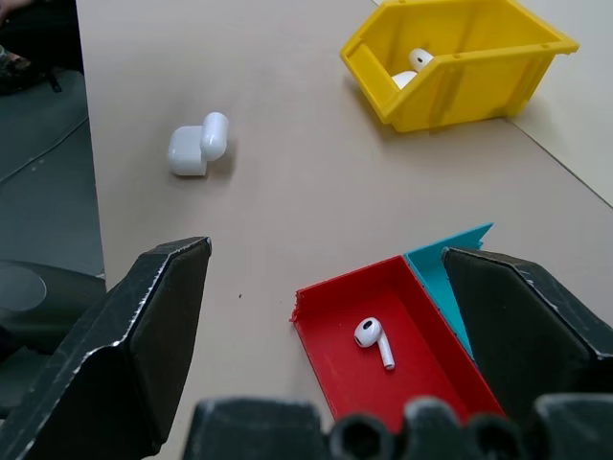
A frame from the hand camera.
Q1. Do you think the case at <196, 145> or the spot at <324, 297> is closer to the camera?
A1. The spot at <324, 297>.

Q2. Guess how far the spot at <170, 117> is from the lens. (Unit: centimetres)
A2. 35.4 centimetres.

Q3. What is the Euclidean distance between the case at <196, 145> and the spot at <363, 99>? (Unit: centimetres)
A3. 18.0 centimetres.

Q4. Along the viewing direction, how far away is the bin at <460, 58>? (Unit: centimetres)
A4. 29.5 centimetres.

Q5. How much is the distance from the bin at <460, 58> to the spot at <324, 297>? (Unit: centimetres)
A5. 21.8 centimetres.

